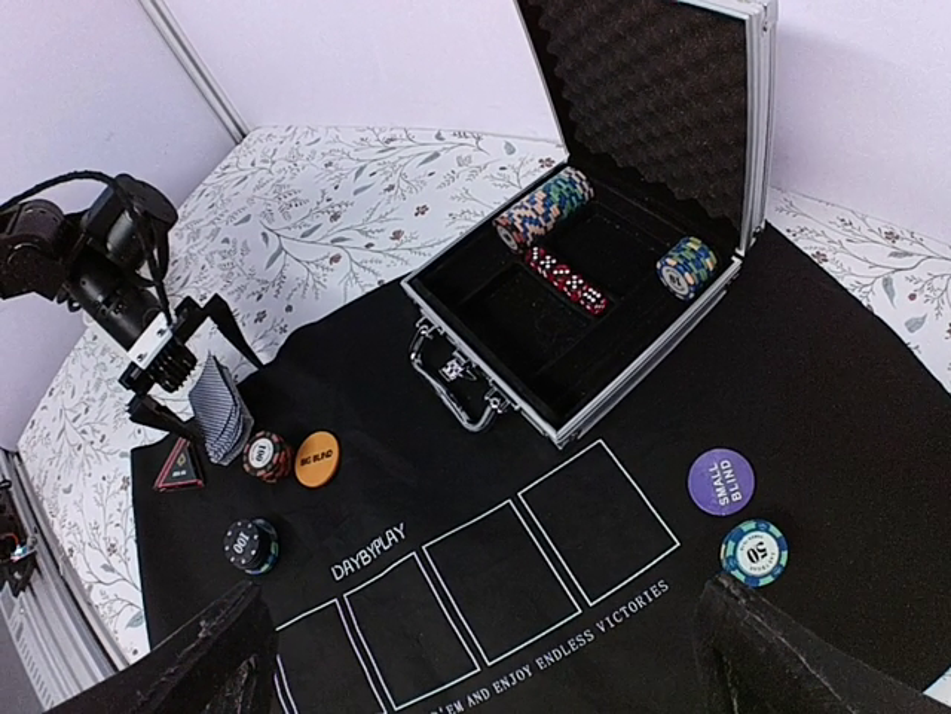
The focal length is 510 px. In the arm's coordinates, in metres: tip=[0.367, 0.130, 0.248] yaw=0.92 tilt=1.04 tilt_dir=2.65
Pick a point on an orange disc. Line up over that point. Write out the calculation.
Orange disc: pixel (318, 454)
Spot straight below the gripper: (582, 631)
Error right in the image: about -0.202 m
Error up in the image: about 0.144 m
Image right, in the arm's axes = (cos(yaw), sin(yaw)) = (cos(0.92), sin(0.92)) = (0.606, 0.796)
Image up, in the arm's axes = (-sin(yaw), cos(yaw)) = (-0.796, 0.606)
Move = error right * image right + error up * image up = -0.202 * (0.606, 0.796) + 0.144 * (-0.796, 0.606) = (-0.237, -0.074) m
Goal = tip + move = (0.367, 0.130) + (-0.237, -0.074) = (0.130, 0.056) m
Length of the move = sqrt((-0.237)^2 + (-0.074)^2) = 0.248 m
Already lined up (within 0.02 m)? 0.248 >= 0.02, so no
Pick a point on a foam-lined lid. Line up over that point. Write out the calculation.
Foam-lined lid: pixel (659, 95)
Spot straight below the gripper: (582, 631)
Error right in the image: about 0.110 m
Error up in the image: about 0.308 m
Image right, in the arm's axes = (cos(yaw), sin(yaw)) = (cos(0.92), sin(0.92)) = (0.606, 0.796)
Image up, in the arm's axes = (-sin(yaw), cos(yaw)) = (-0.796, 0.606)
Move = error right * image right + error up * image up = 0.110 * (0.606, 0.796) + 0.308 * (-0.796, 0.606) = (-0.179, 0.274) m
Goal = tip + move = (0.367, 0.130) + (-0.179, 0.274) = (0.188, 0.404) m
Length of the move = sqrt((-0.179)^2 + 0.274^2) = 0.327 m
Already lined up (within 0.02 m)? 0.327 >= 0.02, so no
